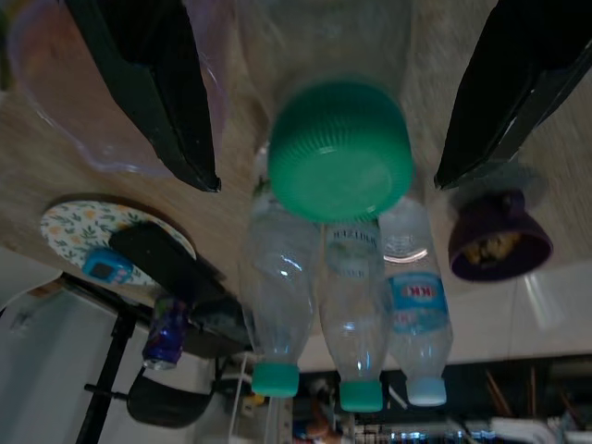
1. In this picture, how far from the camera is the spot at [292, 249]? No need to be exact.
Roughly 0.26 m.
2. For this image, determine the depth of the spot at [122, 253]. No need to be exact.
Approximately 0.48 m.
3. For this image, determine the depth of the spot at [268, 277]. No need to be exact.
It's about 0.25 m away.
4. What's the camera's distance to the spot at [17, 161]? No need to be exact.
Its depth is about 0.38 m.
5. Tell me the distance between the spot at [338, 147] and the spot at [268, 277]. No need to be exact.
The distance is about 0.16 m.
